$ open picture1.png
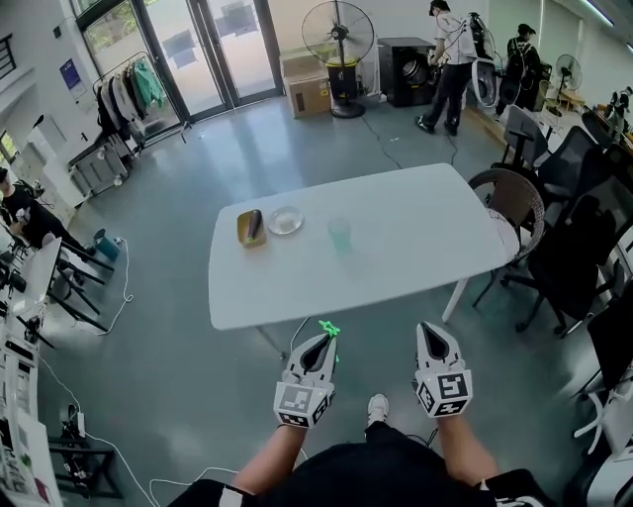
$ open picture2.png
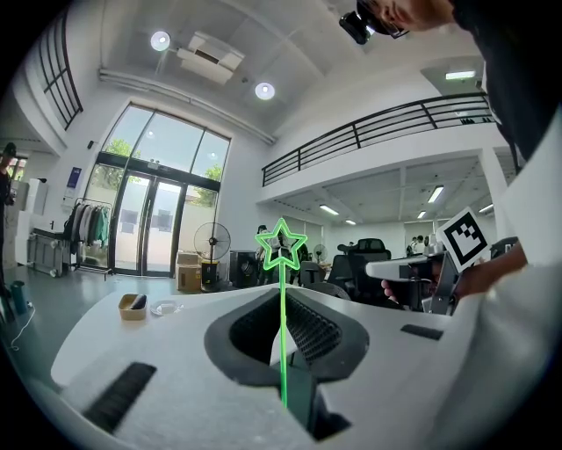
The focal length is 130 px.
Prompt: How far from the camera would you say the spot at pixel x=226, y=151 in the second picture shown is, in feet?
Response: 13

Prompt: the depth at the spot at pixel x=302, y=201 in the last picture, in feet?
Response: 16

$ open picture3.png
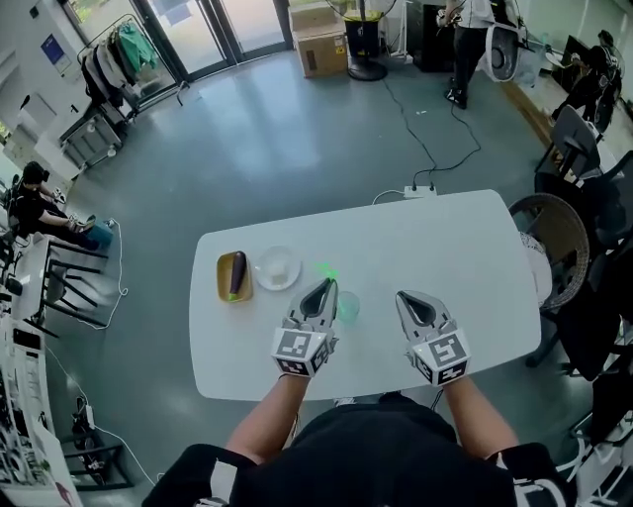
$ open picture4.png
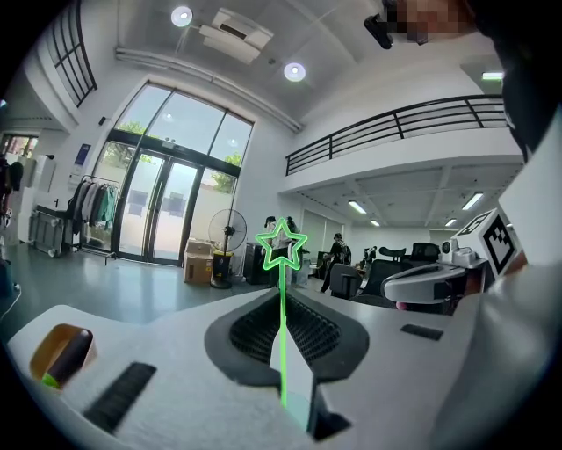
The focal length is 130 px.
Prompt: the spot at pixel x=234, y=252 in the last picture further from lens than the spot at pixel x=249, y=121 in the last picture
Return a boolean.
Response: False

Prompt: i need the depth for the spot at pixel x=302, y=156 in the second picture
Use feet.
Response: 12

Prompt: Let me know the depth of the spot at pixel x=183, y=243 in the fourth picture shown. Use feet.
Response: 9

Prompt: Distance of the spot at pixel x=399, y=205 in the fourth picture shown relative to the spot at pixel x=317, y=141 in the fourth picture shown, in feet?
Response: 11

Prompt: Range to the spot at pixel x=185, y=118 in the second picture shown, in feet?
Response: 10

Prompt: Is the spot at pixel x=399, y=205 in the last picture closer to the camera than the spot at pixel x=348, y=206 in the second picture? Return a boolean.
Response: True

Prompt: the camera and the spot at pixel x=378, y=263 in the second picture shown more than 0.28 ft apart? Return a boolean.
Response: True

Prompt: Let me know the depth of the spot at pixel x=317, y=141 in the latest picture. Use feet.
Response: 11

